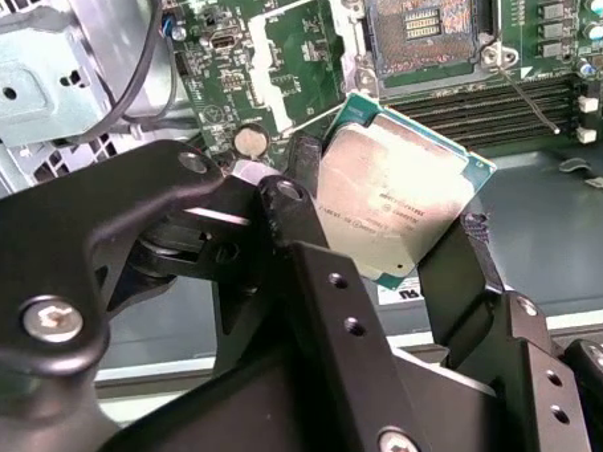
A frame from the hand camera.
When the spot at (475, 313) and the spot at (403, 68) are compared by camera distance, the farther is the spot at (403, 68).
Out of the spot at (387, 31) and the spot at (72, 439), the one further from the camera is the spot at (387, 31).
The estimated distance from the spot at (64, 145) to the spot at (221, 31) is 104 millimeters.
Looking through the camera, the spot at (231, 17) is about 293 millimeters away.
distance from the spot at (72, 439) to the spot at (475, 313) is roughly 95 millimeters
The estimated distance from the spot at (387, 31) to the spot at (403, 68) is 23 millimeters.
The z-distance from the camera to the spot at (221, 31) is 297 millimeters.
